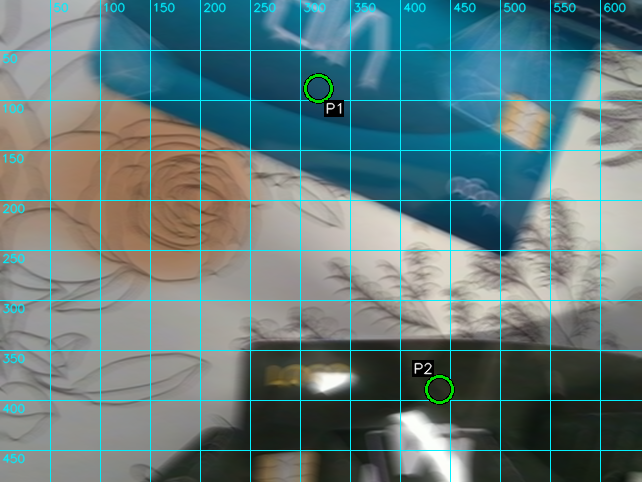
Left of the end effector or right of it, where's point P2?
right
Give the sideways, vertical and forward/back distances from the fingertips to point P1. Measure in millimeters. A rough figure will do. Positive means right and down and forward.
(-7, -61, 21)
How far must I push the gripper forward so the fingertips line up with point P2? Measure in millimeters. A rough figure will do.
17
